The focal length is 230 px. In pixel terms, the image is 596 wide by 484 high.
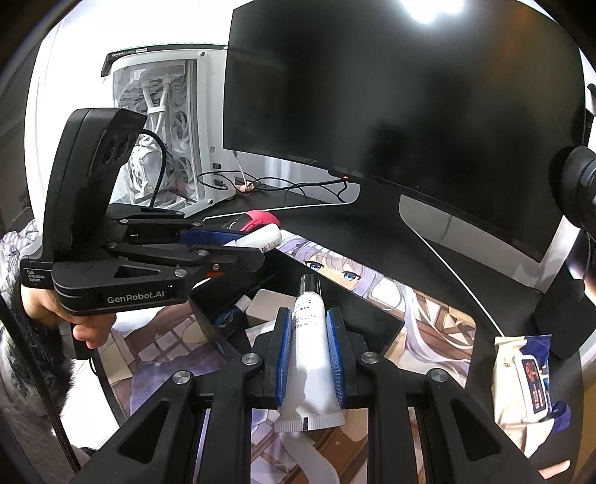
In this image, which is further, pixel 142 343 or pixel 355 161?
pixel 355 161

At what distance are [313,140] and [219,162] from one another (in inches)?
10.94

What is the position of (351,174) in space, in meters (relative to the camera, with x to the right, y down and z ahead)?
(0.060, -0.121, 0.305)

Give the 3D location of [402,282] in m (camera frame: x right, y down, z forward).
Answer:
(0.146, 0.035, 0.334)

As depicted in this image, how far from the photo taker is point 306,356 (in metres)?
0.096

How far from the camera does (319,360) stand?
3.74 inches

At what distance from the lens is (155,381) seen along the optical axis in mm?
182

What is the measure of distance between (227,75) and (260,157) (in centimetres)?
34.6

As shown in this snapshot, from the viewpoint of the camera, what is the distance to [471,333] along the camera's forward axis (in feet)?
0.814

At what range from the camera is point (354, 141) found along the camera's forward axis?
276 millimetres

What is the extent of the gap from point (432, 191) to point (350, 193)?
292mm

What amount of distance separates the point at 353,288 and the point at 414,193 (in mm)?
156

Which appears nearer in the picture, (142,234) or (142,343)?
(142,234)

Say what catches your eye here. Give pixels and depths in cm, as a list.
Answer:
- black cap [310,285]: 14.4 cm
- anime-print desk mat [428,317]: 27.6 cm
- black open container [373,317]: 20.6 cm

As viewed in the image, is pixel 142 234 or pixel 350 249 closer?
pixel 142 234

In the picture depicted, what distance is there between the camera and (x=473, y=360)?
214 millimetres

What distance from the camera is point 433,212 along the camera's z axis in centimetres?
42.0

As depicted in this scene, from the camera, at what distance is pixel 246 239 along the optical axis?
0.169 meters
